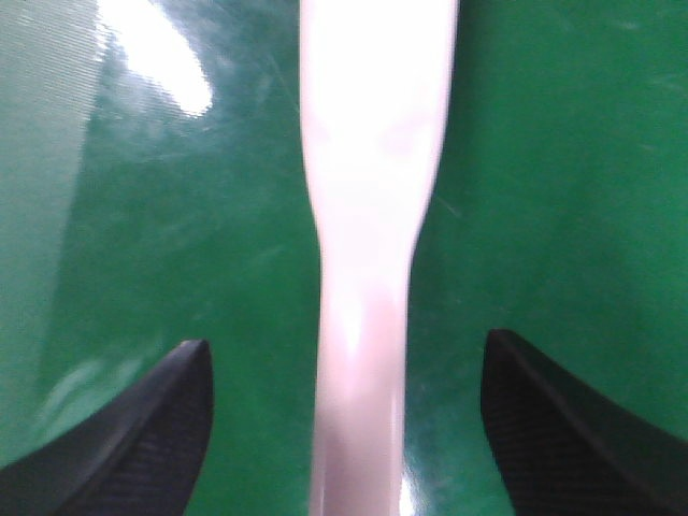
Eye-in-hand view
Q1. State how much farther from the camera the spot at pixel (31, 366) is than the handle at (371, 161).
A1. 71 mm

Q2. camera to the spot at pixel (663, 473) distance pls
A2. 67 mm

Q3. distance the handle at (371, 161) and the spot at pixel (27, 227)
A3. 140 mm

Q4. Seen from the camera, which is farther off, the spot at pixel (599, 418) or the spot at pixel (323, 406)?
A4. the spot at pixel (323, 406)

Q5. So how far away from us is the spot at pixel (27, 227) in this picture?
A5. 201 mm

